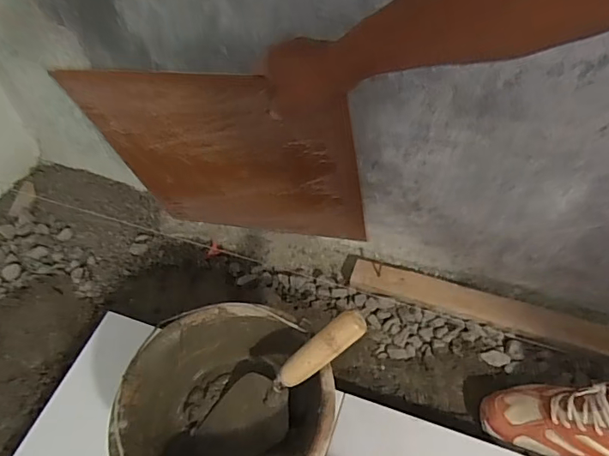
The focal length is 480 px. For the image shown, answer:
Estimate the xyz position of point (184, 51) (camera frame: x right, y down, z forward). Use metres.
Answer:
(-0.174, -0.257, 0.702)

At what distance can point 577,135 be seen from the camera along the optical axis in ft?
1.948

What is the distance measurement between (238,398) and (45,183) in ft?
2.304

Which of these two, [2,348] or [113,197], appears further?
[113,197]

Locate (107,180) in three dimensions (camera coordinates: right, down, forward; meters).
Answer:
(-0.432, -0.104, 1.058)

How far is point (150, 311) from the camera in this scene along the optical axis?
856 mm

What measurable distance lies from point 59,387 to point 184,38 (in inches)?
22.06

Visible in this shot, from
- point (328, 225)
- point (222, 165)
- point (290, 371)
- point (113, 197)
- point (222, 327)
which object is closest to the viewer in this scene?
point (290, 371)

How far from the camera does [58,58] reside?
821 millimetres

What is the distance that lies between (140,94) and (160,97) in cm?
3.0

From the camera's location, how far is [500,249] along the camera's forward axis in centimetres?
80.2

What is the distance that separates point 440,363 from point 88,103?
2.201ft

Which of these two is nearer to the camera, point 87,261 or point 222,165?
point 222,165

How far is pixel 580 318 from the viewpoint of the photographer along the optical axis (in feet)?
2.749

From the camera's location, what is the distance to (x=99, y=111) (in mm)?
696

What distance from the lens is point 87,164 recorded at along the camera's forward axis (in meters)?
1.055

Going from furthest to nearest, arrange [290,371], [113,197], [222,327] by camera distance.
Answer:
[113,197], [222,327], [290,371]

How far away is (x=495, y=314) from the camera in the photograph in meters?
0.816

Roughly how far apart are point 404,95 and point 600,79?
0.716 ft

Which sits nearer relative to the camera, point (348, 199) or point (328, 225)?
point (348, 199)

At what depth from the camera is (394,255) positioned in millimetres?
908

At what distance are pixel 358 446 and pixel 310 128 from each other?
1.438 ft

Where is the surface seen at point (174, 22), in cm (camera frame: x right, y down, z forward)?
(-18.1, -28.5, 67.0)
